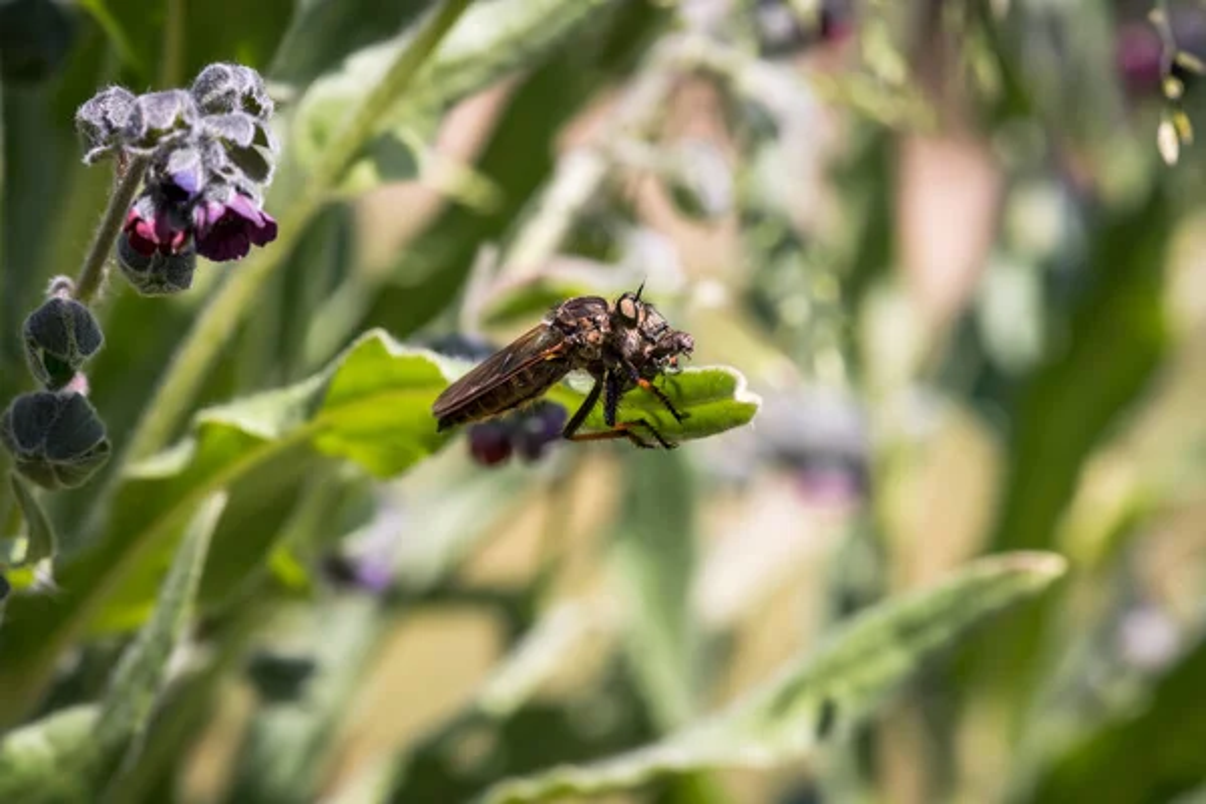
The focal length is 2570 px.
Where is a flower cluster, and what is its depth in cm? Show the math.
Pixel: (187, 171)
Opposite edges: (177, 290), (202, 71)
Span in the image = √((202 - 177)² + (290 - 71)²) = 220 px
Physical span ≈ 1.4 cm
Distance = focal length × physical span / span in the image = 2570 × 1.4 / 220 = 16.4 cm
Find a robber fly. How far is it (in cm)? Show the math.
Pixel: (571, 348)
Opposite edges: (433, 405), (694, 342)
Span in the image = √((694 - 433)² + (405 - 342)²) = 268 px
Physical span ≈ 2.1 cm
Distance = focal length × physical span / span in the image = 2570 × 2.1 / 268 = 20.1 cm
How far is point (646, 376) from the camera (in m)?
0.20
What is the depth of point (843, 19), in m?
0.27
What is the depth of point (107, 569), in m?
0.22
